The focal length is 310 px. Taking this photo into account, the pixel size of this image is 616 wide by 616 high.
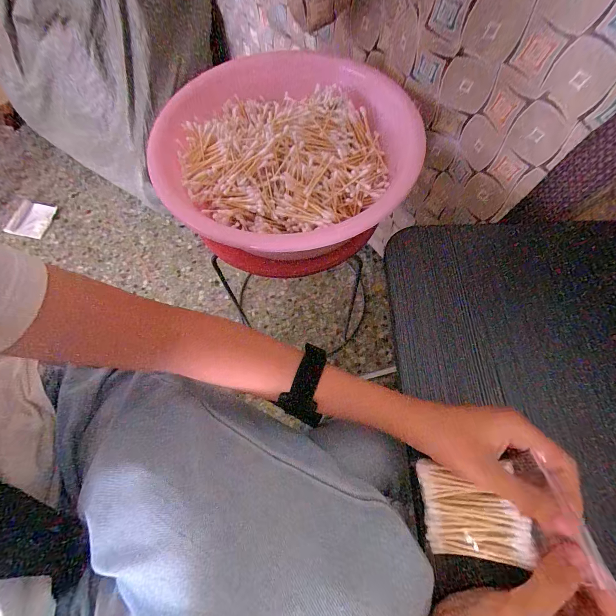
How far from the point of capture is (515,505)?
0.224 meters

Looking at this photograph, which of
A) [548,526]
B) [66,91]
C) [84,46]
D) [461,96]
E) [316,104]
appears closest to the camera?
[548,526]

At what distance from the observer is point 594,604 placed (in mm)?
192

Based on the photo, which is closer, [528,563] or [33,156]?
[528,563]

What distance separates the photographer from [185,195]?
389 mm

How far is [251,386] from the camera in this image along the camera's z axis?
286 mm

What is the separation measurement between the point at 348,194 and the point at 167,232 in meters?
0.771

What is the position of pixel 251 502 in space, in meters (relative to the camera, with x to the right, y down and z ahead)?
(-0.042, 0.144, 0.232)

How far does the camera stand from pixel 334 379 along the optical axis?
27.3 centimetres

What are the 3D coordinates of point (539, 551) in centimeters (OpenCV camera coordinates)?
(15.6, 16.4, 21.0)

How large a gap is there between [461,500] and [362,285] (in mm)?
694

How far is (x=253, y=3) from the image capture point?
2.188 feet

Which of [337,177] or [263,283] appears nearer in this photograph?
[337,177]

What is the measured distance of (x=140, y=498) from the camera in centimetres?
25.0

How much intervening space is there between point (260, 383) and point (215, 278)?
0.696 meters

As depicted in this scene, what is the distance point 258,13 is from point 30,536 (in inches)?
38.16

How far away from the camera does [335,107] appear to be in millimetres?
419

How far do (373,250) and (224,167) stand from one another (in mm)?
593

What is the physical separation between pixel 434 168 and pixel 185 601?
595 millimetres

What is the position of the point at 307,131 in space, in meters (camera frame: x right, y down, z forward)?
(-0.001, -0.239, 0.417)

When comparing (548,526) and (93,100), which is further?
(93,100)

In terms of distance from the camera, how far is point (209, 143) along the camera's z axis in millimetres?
405

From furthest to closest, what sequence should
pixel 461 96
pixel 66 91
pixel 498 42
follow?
pixel 66 91
pixel 461 96
pixel 498 42
